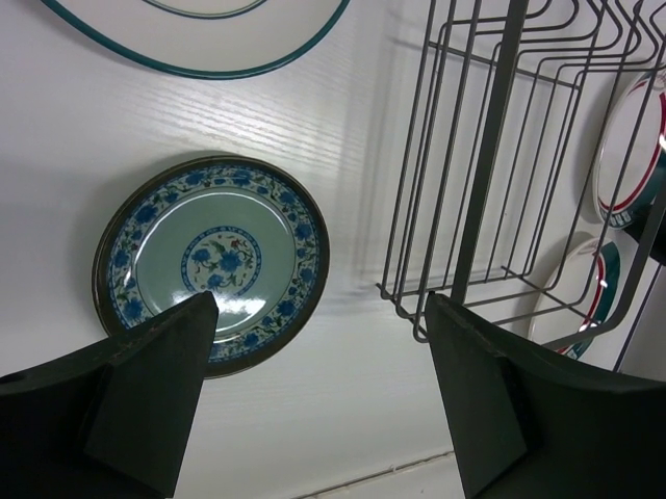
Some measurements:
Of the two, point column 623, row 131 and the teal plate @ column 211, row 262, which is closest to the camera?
teal plate @ column 211, row 262

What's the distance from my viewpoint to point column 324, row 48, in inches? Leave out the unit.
10

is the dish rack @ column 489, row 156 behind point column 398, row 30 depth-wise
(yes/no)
No.

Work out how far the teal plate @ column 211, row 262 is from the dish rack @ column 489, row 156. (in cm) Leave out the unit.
18

